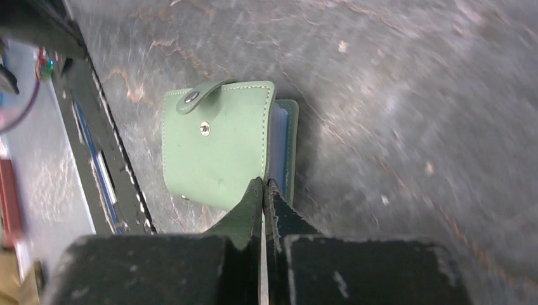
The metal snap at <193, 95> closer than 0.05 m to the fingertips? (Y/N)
N
